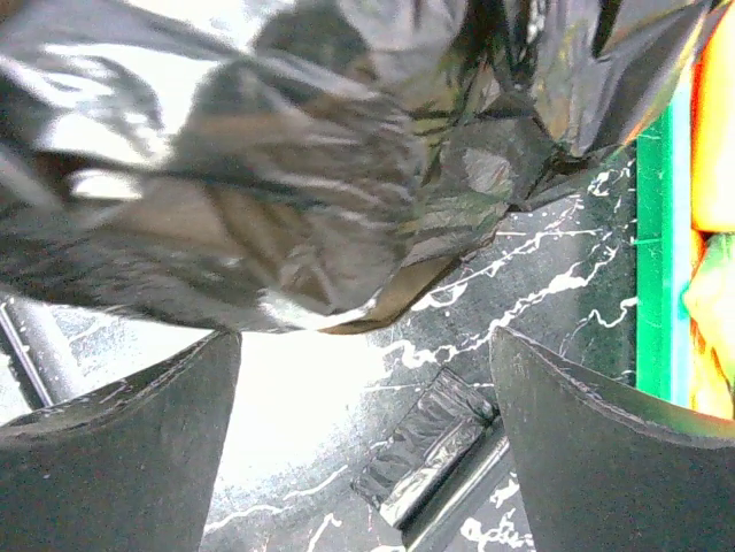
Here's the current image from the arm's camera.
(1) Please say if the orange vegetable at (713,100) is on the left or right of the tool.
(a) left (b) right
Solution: b
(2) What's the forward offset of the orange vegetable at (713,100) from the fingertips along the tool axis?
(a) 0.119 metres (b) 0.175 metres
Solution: b
